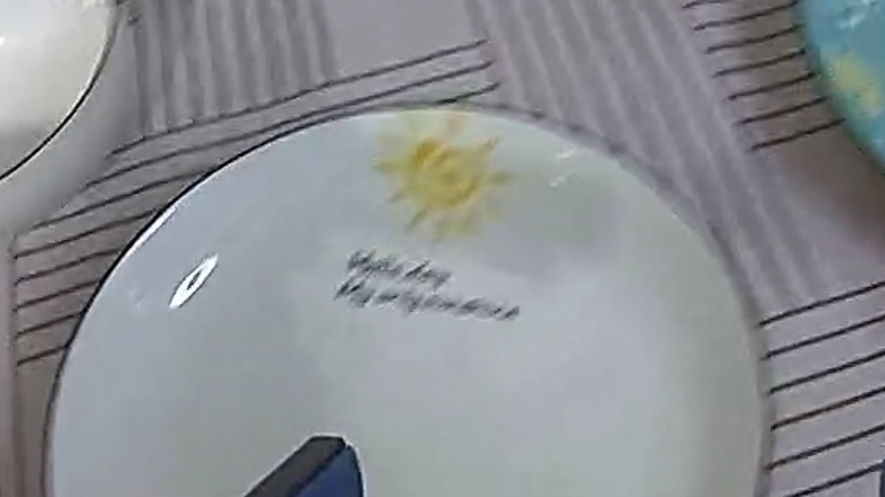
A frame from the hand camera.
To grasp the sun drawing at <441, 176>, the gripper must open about 0.036 meters.
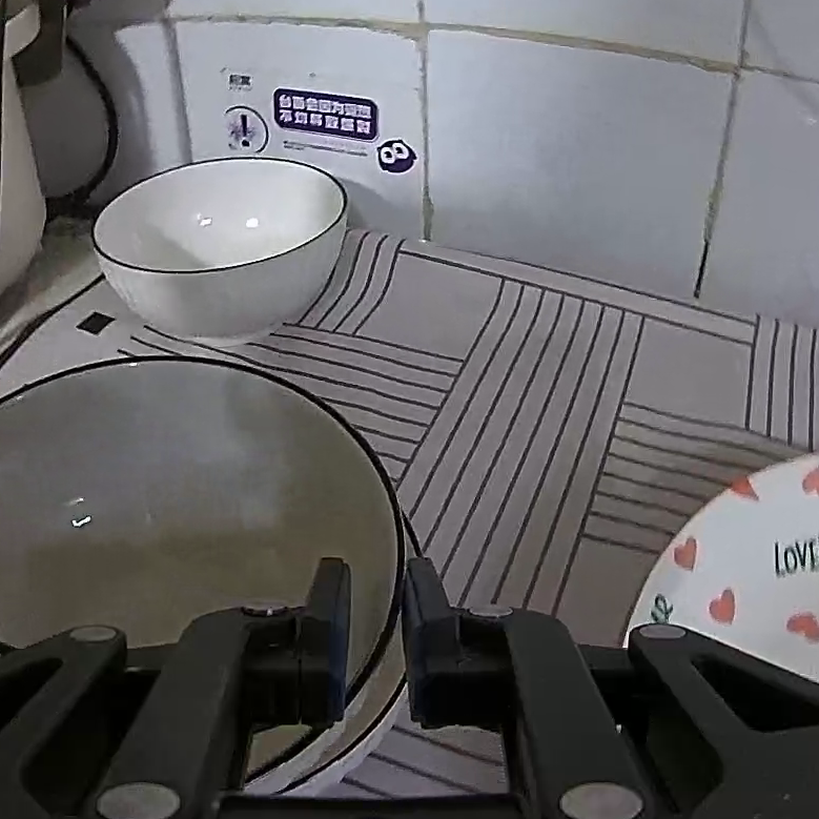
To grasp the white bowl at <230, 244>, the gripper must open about 0.112 meters.
